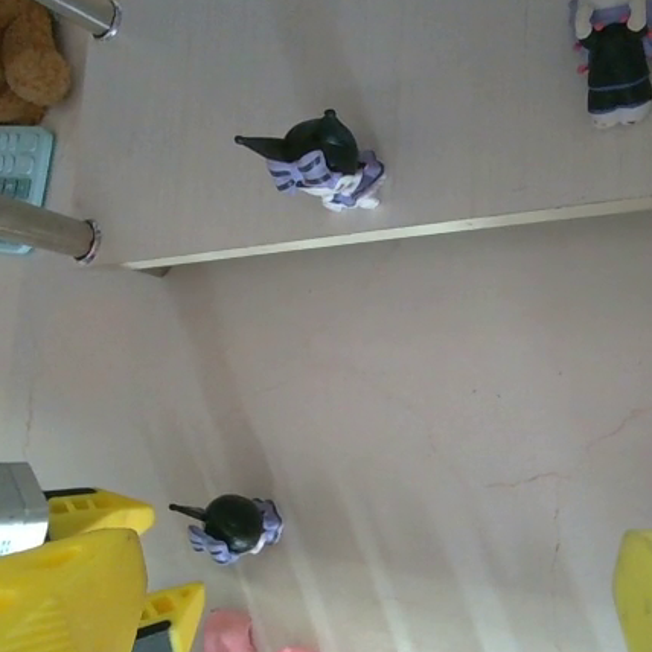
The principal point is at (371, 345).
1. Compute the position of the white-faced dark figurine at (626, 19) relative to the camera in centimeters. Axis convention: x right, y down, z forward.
(9.0, -11.5, 20.9)
